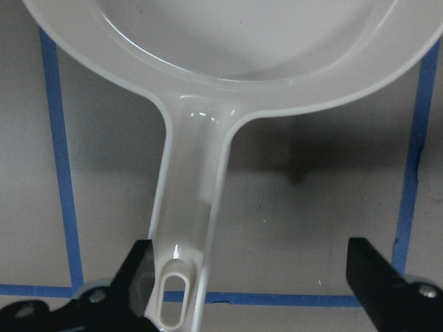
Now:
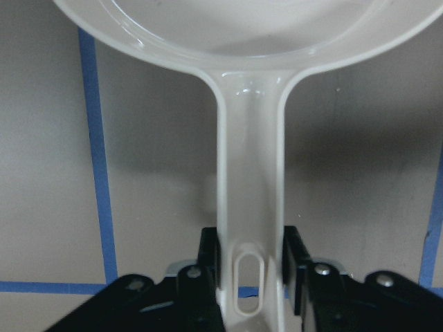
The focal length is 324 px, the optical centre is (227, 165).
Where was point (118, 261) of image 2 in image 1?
[83, 264]
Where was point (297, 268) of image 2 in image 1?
on the gripper
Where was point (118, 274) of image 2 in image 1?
[82, 278]
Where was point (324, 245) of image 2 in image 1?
[291, 251]
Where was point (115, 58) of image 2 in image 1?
[76, 61]
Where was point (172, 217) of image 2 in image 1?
[136, 221]
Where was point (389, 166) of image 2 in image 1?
[354, 171]
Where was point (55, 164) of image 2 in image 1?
[19, 166]
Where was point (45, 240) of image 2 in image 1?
[11, 242]
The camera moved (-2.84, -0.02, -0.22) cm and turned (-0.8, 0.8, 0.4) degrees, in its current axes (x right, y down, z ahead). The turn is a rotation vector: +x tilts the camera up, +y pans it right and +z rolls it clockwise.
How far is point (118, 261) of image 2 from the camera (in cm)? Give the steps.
Match in image 1: (83, 264)
Lens distortion: small
With the camera's turn undone = (83, 264) rotated by (0.8, -0.8, -0.4) degrees = (79, 261)
Shift in x = 79 − 118 = -39 px
Pixels from centre = 79 − 227 = -148 px
Depth = (focal length × move right − pixels from centre × move ahead) / shift = (324 × (-2.84) − (-148) × (-0.22)) / (-39) = (-920.16 − 32.56) / (-39) = -952.72 / (-39) = 24.4 cm
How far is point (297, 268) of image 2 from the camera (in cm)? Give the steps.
Match in image 1: it moves with the camera, so can't triangulate
Depth ≈ 11.9 cm
